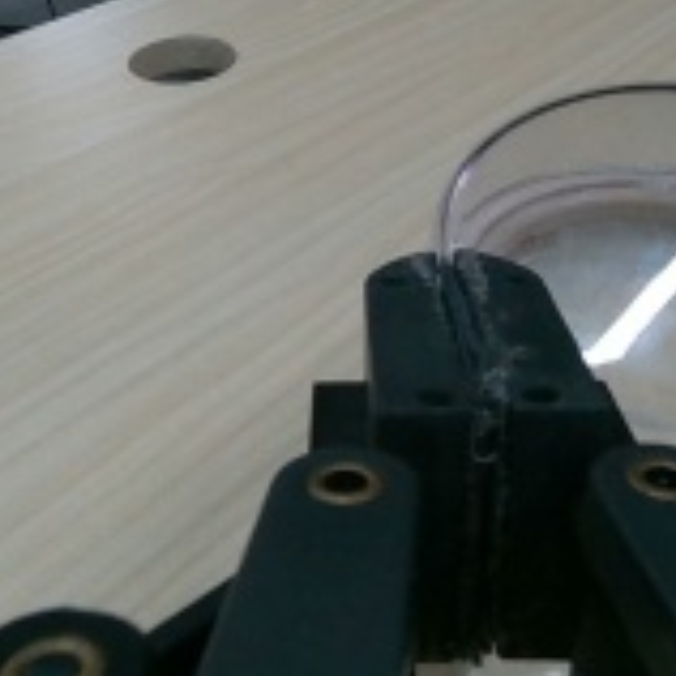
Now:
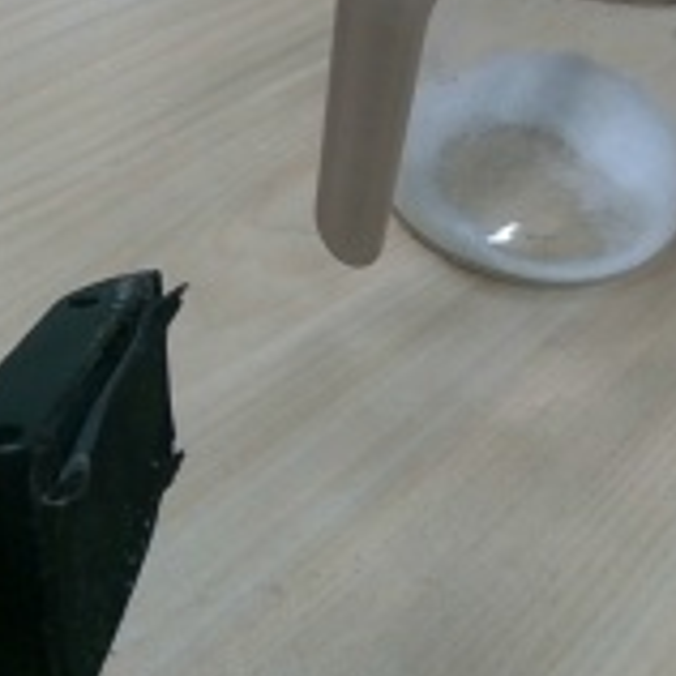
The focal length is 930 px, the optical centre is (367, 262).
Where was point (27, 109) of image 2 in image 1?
[4, 563]
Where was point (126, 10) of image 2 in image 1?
[116, 399]
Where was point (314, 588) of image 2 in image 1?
out of view
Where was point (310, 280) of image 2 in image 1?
out of view
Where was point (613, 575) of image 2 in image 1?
out of view
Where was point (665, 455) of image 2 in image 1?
out of view
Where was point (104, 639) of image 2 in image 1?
on the gripper
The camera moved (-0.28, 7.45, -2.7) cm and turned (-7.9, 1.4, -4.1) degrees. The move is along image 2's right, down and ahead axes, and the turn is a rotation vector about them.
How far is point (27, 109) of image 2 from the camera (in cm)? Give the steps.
Match in image 1: (4, 563)
Lens distortion: small
Corrected for the turn = (4, 563) rotated by (7.9, -1.4, 4.1) degrees = (-26, 402)
Disparity in y = 402 - 109 = 293 px
Pixels from centre = 402 - 262 = 140 px
Depth = (focal length × move down - pixels from centre × move ahead) / disparity = (930 × 7.45 - 140 × (-2.7)) / 293 = (6928.5 - (-378)) / 293 = 7306.5 / 293 = 24.9 cm
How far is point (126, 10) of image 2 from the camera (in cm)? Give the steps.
Match in image 1: (116, 399)
Lens distortion: small
Corrected for the turn = (116, 399) rotated by (7.9, -1.4, 4.1) degrees = (89, 251)
Disparity in y = 251 - 10 = 241 px
Pixels from centre = 251 - 262 = -11 px
Depth = (focal length × move down - pixels from centre × move ahead) / disparity = (930 × 7.45 - (-11) × (-2.7)) / 241 = (6928.5 - 29.7) / 241 = 6898.8 / 241 = 28.6 cm
